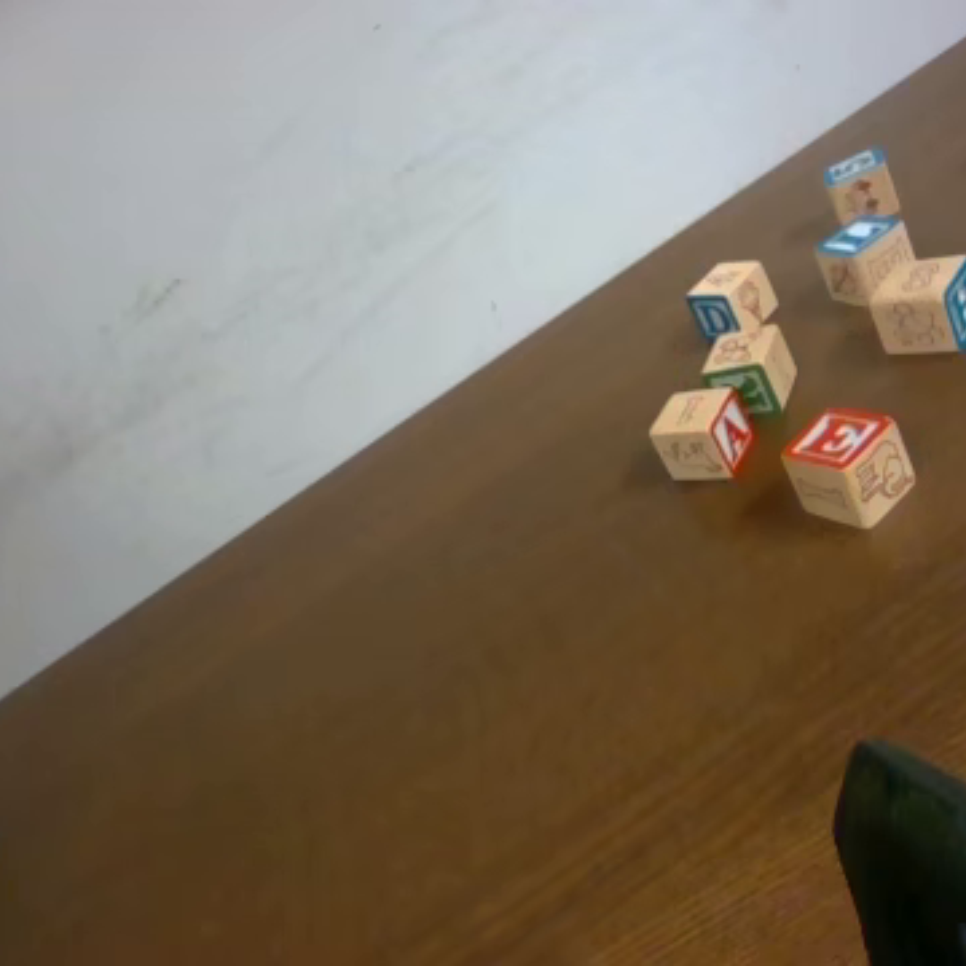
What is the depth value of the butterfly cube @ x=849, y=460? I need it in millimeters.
309

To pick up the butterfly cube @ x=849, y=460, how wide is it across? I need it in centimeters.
4.5

